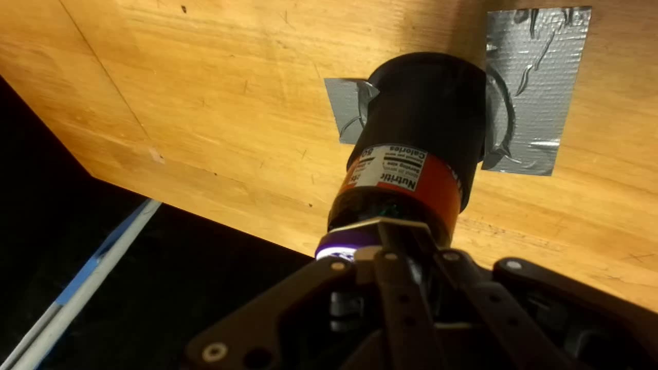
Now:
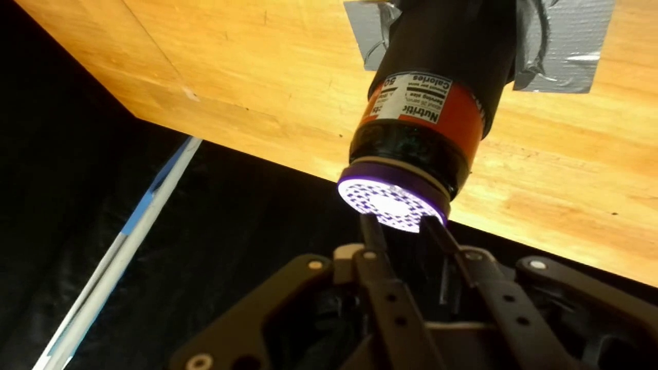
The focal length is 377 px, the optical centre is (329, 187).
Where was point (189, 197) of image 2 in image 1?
[140, 264]
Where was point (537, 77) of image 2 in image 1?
[504, 158]
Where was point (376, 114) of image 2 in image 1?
[354, 182]
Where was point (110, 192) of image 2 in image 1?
[50, 256]
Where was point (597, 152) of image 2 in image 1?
[559, 231]
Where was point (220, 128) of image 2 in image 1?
[184, 192]
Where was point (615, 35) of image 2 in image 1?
[572, 125]
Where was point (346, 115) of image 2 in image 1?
[317, 185]
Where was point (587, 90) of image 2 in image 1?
[549, 173]
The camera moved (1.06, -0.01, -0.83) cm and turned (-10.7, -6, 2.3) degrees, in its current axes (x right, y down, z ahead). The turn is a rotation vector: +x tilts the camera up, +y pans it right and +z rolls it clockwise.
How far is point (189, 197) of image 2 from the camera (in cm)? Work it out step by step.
In image 1: (140, 264)
Lens distortion: small
Without the rotation = (140, 264) rotated by (10.7, 6, -2.3) degrees = (192, 197)
Disparity in x = 192 - 189 = 3 px, too small to triangulate
Estimated depth: about 91.3 cm
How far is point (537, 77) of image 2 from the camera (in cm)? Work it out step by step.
In image 1: (504, 158)
Lens distortion: small
Without the rotation = (504, 158) rotated by (10.7, 6, -2.3) degrees = (559, 73)
Disparity in x = 559 - 537 = 22 px
Pixels from centre = 559 - 329 = 230 px
Depth = (focal length * move right - pixels from centre * move ahead) / disparity = (377 * 1.06 - 230 * (-0.83)) / 22 = (399.62 - (-190.9)) / 22 = 590.52 / 22 = 26.8 cm
